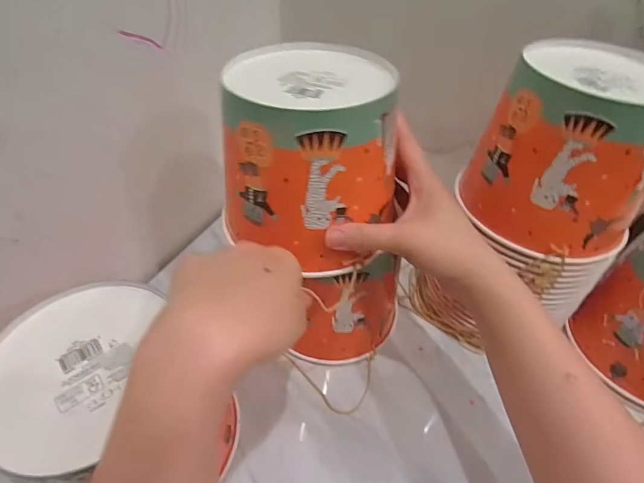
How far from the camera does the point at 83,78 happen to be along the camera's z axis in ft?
1.15

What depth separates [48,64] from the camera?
320mm

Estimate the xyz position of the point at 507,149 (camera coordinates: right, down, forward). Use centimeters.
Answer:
(15.5, -7.7, 34.5)

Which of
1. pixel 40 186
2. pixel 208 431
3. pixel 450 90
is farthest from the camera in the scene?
pixel 450 90

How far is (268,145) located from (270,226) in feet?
0.21

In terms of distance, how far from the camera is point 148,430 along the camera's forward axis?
196mm

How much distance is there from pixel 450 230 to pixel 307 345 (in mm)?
184

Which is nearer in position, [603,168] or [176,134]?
[603,168]

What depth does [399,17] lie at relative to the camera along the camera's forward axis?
0.85 metres

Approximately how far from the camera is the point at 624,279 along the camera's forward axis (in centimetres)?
41.1

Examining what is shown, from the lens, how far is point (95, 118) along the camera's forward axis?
0.37 meters

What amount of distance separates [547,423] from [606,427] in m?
0.03

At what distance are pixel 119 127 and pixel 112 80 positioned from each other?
4.3cm

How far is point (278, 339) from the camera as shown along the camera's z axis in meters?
0.23

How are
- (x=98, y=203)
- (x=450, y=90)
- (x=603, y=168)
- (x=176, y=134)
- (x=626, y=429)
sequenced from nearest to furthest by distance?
(x=626, y=429), (x=603, y=168), (x=98, y=203), (x=176, y=134), (x=450, y=90)

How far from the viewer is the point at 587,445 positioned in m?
0.25

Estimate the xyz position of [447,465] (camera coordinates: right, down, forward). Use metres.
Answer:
(0.112, 0.199, 0.368)

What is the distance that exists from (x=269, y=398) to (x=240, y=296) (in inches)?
9.48

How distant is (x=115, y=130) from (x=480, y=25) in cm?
73.1

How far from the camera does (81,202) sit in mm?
388

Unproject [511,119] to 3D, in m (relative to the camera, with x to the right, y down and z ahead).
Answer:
(0.155, -0.100, 0.337)

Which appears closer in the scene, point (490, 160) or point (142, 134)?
point (490, 160)
